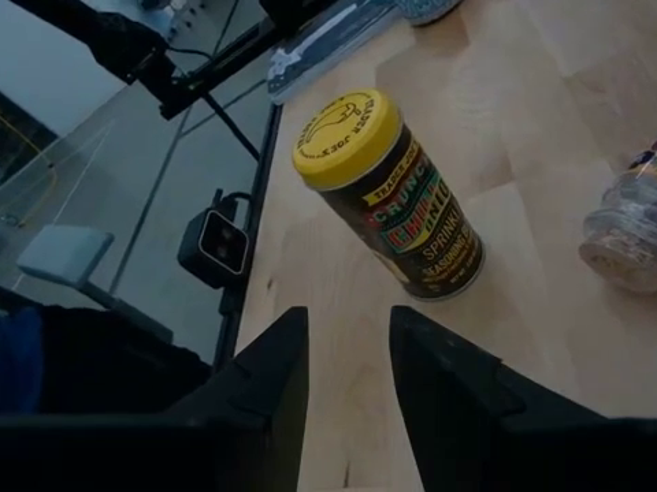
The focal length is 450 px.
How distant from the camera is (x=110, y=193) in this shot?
3.361 meters

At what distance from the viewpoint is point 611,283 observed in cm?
19.7

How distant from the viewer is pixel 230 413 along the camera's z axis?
56mm

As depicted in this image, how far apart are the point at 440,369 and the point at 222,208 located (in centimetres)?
32.0

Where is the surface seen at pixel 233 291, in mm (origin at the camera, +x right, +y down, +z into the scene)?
(-76, 37, 349)

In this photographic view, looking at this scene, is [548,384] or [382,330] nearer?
[548,384]

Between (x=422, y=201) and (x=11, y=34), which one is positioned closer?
(x=422, y=201)

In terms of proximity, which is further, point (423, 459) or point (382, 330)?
point (382, 330)

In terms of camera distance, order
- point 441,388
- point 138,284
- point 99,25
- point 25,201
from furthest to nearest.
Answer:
1. point 25,201
2. point 138,284
3. point 99,25
4. point 441,388

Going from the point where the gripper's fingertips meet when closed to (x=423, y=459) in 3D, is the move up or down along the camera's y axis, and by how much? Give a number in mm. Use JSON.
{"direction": "down", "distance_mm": 20}

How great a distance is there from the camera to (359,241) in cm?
30.5

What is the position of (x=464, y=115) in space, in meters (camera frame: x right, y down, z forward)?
(0.095, -0.092, 0.316)

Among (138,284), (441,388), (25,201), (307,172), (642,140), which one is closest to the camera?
(441,388)

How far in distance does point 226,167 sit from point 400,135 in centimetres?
237.4

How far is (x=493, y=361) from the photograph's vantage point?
0.076m

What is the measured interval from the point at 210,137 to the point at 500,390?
3033 mm

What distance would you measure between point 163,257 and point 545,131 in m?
2.235

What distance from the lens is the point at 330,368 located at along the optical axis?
257mm

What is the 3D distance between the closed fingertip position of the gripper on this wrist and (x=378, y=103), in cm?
10.5

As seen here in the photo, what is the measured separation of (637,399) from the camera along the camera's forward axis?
16.8 cm

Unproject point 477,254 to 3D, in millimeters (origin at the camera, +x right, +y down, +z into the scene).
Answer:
(77, 5, 234)

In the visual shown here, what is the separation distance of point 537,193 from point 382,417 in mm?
145

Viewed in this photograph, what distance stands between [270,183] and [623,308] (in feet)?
1.002

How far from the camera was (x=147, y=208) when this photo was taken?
2807 mm

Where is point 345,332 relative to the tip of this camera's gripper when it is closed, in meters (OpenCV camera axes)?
(0.005, 0.033, 0.156)

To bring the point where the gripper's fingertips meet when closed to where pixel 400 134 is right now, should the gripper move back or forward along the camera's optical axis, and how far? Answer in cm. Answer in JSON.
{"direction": "forward", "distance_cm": 7.1}

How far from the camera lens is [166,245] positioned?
2.332 meters
